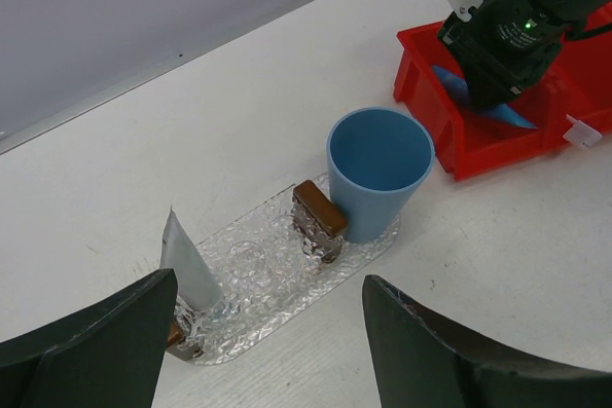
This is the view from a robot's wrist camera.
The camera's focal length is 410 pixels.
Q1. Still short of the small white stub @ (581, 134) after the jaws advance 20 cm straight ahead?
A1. Yes

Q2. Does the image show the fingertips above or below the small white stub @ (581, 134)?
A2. Below

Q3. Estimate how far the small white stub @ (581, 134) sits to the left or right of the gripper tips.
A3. Right: 31.7 cm

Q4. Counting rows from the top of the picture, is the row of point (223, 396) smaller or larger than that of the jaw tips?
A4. Larger

